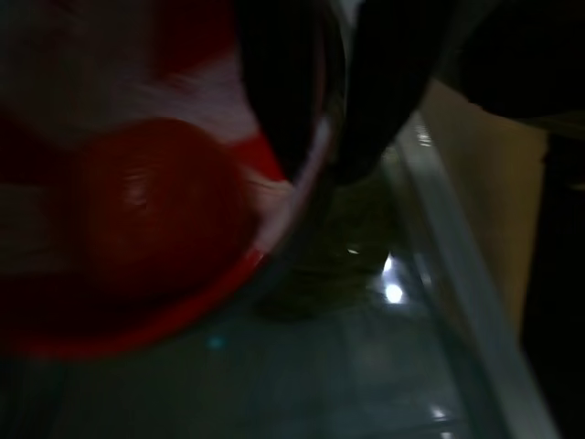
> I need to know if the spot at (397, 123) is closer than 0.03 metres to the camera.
No
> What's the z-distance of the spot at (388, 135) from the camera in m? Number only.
0.07
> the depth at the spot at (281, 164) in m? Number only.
0.08
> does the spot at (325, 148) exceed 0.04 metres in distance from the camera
Yes
